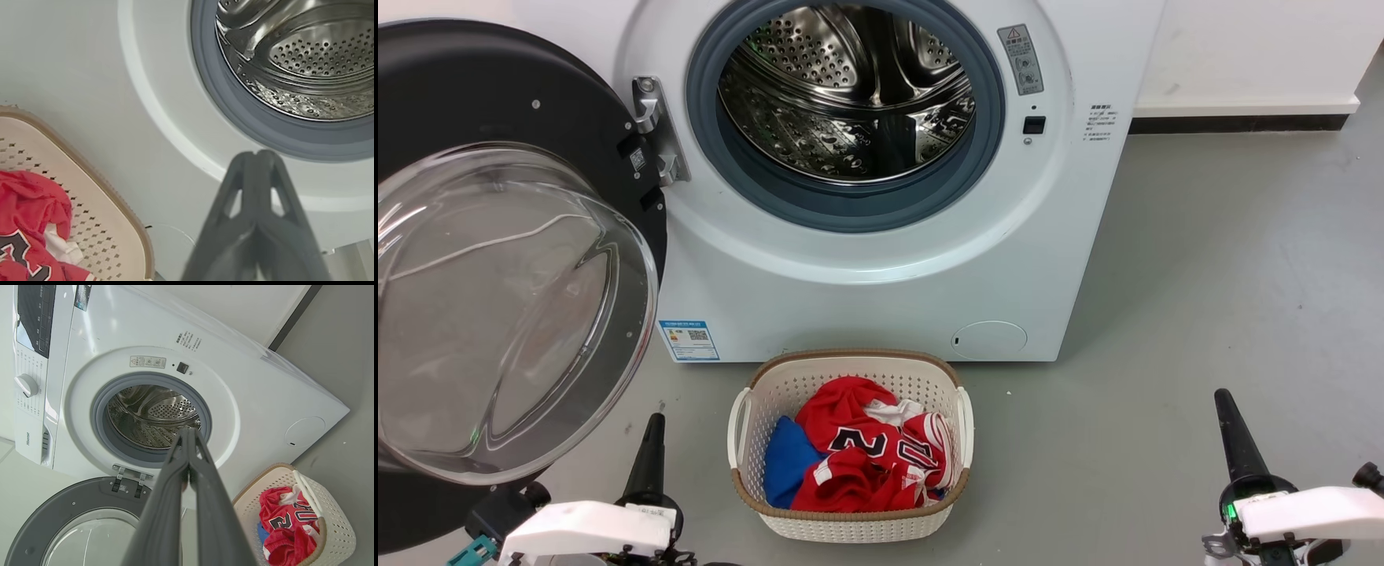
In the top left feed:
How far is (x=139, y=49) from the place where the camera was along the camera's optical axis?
51.5 cm

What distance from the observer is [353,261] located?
174.0cm

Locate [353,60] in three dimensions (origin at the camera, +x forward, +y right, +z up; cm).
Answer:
(79.5, 34.0, 16.7)

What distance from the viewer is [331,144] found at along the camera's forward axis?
1.729ft

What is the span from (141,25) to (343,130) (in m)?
0.296

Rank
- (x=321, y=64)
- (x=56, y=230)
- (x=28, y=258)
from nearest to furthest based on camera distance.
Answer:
(x=28, y=258) < (x=56, y=230) < (x=321, y=64)

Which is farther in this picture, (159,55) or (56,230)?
(56,230)

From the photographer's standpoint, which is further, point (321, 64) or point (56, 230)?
point (321, 64)

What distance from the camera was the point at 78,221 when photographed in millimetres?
602

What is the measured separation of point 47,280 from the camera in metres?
0.509

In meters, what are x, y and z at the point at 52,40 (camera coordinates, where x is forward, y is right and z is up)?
(0.524, -0.157, 0.119)

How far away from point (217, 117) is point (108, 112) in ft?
0.466

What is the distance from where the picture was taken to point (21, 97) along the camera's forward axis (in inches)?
23.26

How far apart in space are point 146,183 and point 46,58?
0.704ft

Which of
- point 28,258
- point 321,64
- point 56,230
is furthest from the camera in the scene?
point 321,64

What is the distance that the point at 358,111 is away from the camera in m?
0.521

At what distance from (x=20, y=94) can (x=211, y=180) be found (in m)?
0.277

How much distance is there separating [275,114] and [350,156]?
118mm

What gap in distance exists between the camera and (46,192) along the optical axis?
1.842ft

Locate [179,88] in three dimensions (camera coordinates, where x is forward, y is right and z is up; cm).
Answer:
(53.3, -0.9, 6.7)

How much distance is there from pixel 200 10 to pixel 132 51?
10.1 cm

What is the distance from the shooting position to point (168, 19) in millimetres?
485

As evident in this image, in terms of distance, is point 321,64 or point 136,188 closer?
point 136,188
